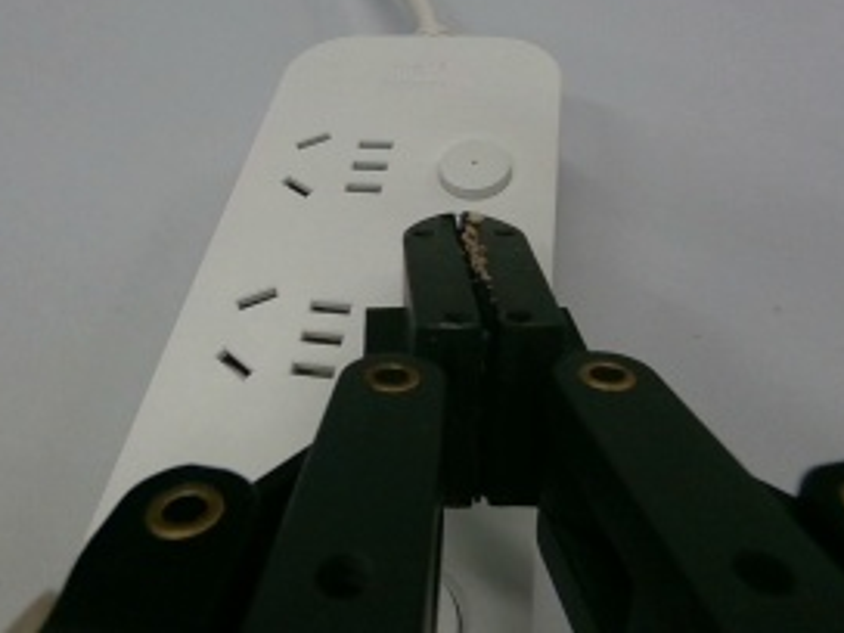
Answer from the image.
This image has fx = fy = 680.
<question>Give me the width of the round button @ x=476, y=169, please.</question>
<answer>0.014 m</answer>
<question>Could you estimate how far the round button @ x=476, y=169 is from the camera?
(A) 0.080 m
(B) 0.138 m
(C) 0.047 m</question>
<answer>B</answer>
